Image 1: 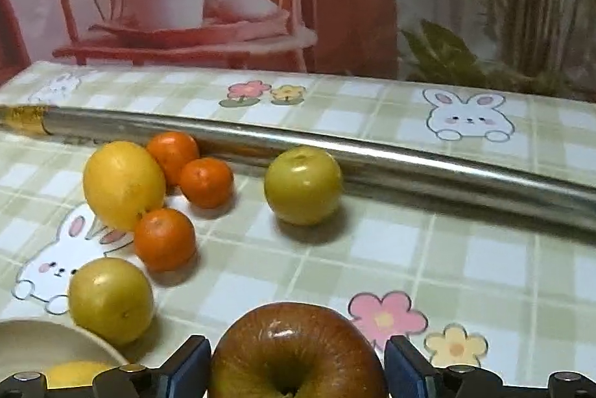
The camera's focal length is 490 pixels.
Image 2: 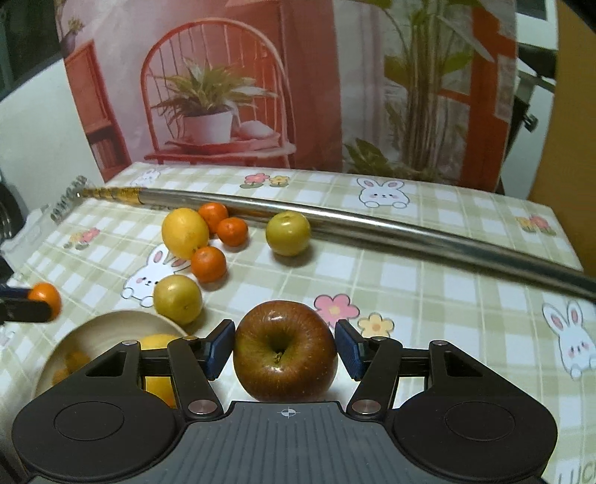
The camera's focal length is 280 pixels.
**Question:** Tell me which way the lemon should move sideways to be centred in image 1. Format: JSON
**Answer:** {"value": "right"}

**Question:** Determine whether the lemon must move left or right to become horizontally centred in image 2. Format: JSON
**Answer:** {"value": "right"}

